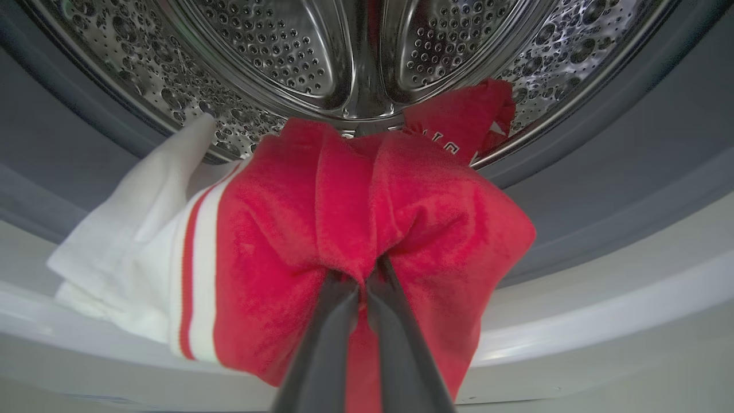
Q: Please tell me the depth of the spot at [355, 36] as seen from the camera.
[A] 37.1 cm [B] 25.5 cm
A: A
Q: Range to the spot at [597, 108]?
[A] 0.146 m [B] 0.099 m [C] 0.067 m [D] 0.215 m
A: A
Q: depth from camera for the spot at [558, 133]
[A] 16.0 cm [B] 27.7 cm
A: A
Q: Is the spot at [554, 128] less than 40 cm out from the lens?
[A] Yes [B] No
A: A
